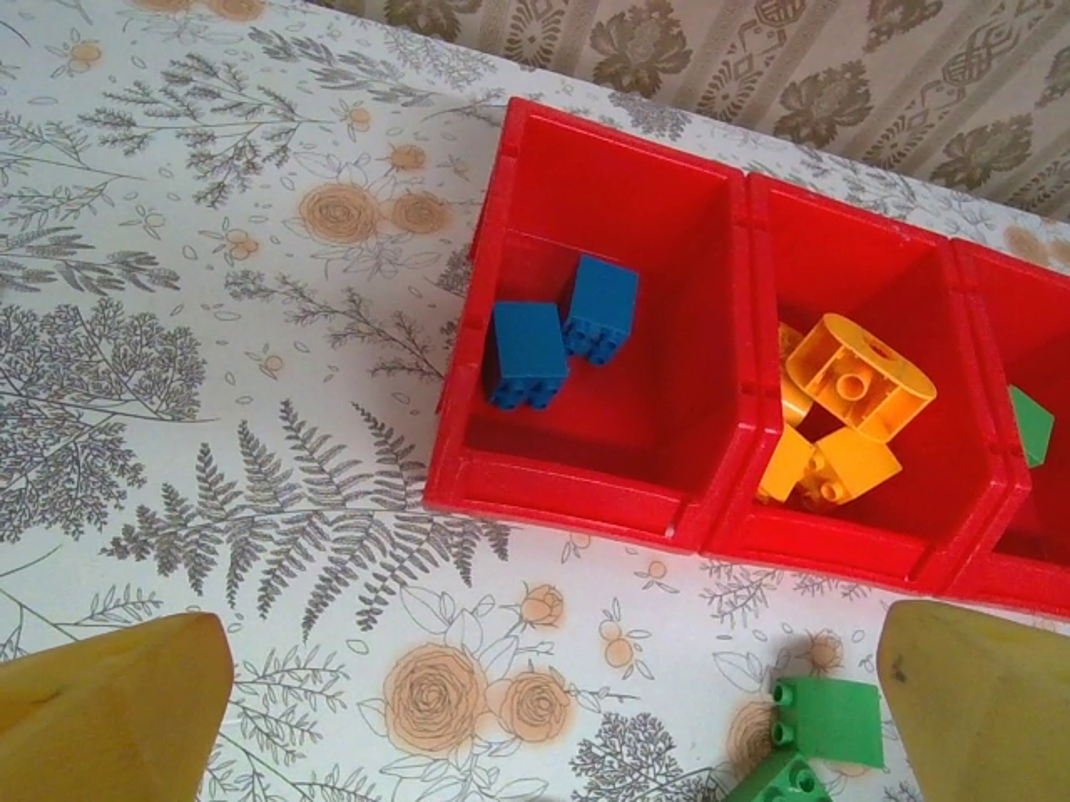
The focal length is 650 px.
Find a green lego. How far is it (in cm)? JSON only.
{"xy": [826, 717], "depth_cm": 27.1}
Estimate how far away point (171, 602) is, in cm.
24.5
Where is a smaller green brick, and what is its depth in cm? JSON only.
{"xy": [1034, 418], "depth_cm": 36.4}
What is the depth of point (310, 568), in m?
0.263
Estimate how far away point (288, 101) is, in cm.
36.1
